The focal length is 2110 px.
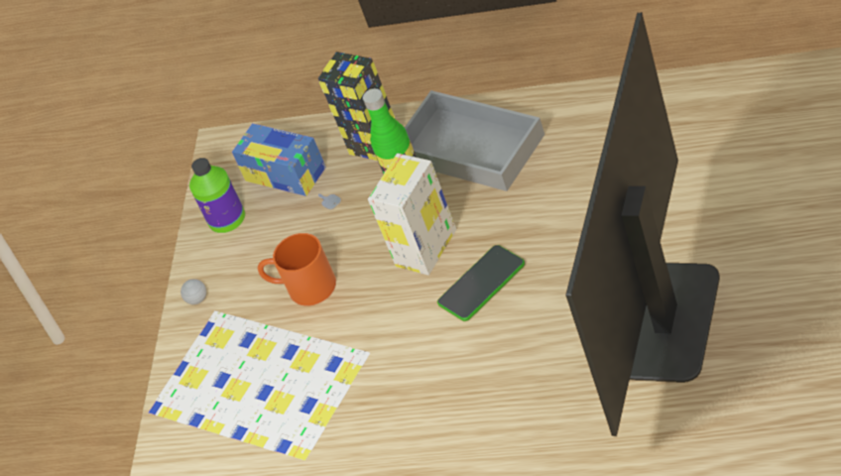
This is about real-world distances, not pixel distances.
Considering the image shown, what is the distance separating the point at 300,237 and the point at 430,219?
0.707 feet

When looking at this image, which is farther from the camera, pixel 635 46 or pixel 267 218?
pixel 267 218

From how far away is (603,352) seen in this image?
9.442 ft

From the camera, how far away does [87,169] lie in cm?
499.1

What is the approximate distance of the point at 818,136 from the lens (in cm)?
332.2

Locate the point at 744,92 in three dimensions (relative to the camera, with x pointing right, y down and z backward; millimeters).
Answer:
(525, -236, -3424)

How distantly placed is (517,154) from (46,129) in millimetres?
2017

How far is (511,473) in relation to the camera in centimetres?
305.3

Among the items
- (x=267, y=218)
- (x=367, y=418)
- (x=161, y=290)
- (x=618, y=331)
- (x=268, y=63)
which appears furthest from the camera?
(x=268, y=63)

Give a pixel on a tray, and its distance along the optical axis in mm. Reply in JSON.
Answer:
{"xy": [473, 139], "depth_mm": 3509}

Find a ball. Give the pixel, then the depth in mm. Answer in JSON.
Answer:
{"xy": [193, 292], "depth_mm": 3401}

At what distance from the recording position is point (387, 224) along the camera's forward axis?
328.3 centimetres

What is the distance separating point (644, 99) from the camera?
305.4 cm

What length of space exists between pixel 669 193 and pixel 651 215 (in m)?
0.22

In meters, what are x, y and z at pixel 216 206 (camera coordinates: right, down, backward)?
(-0.335, -0.051, -3.473)

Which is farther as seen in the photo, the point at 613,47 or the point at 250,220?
the point at 613,47

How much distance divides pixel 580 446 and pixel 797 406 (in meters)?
0.32

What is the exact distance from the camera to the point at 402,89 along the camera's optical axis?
4891mm

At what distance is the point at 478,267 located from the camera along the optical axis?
10.879 feet
